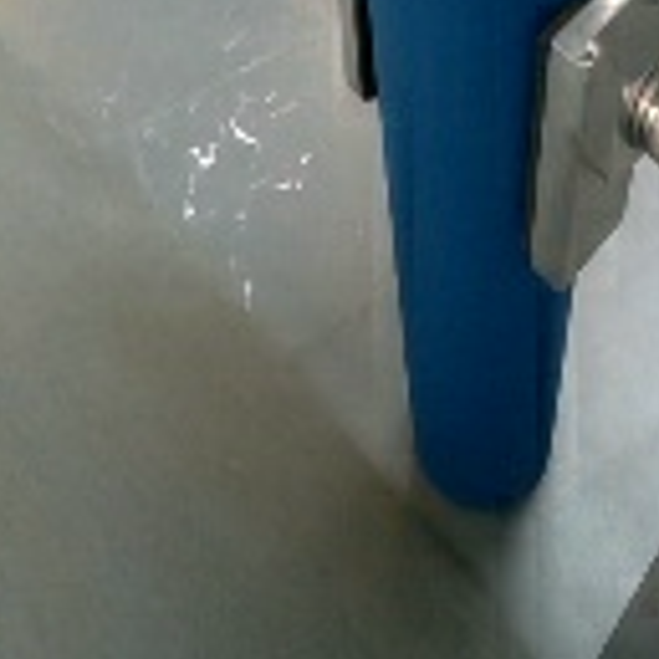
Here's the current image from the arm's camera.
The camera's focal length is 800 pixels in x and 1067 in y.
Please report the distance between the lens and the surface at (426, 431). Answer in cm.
19.8 cm
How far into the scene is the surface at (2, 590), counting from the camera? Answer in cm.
13.9 cm
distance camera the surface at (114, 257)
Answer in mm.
232 mm
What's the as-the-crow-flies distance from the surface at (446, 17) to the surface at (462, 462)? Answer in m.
0.106 m
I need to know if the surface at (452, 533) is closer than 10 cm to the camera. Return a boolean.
false
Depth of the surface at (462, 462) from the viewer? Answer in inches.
7.7 in
